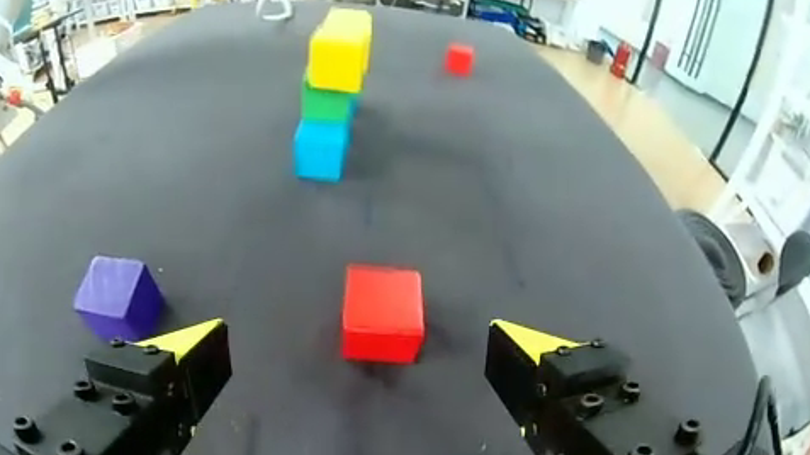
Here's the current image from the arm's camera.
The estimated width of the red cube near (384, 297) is 3 centimeters.
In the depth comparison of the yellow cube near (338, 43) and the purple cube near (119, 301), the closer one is the purple cube.
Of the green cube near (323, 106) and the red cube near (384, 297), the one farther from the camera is the green cube.
